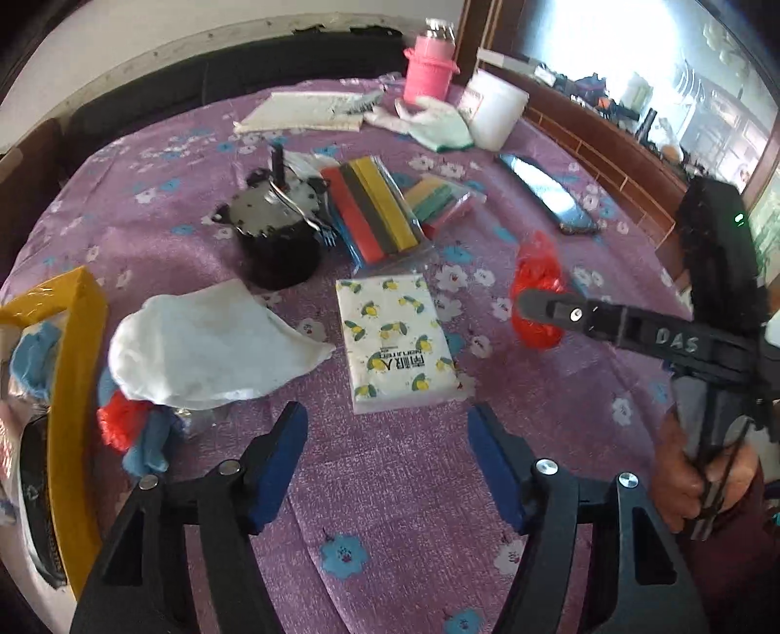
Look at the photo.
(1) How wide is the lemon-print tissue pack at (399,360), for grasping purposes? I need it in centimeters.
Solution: 6.0cm.
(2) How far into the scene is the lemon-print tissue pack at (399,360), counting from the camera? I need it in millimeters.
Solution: 172mm.
